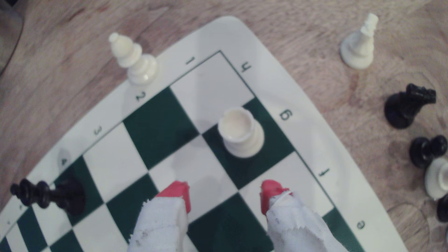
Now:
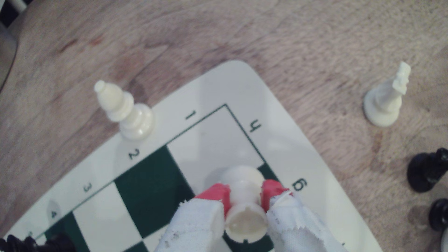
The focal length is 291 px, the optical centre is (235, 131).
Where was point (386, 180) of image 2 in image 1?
[365, 114]
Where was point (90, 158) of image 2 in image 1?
[100, 105]
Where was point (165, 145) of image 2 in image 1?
[168, 87]
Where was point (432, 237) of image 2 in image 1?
[415, 173]
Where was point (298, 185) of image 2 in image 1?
[284, 115]
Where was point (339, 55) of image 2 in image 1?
[318, 11]
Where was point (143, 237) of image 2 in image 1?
[148, 169]
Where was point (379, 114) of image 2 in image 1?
[355, 58]
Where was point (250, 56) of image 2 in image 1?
[240, 12]
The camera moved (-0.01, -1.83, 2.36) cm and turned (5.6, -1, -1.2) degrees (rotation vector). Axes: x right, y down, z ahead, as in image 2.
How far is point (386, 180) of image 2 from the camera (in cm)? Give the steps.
Match in image 1: (365, 114)
Lens distortion: too large to triangulate
Depth ≈ 12.7 cm
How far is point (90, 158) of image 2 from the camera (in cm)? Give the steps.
Match in image 1: (100, 105)
Lens distortion: too large to triangulate
Depth ≈ 15.3 cm
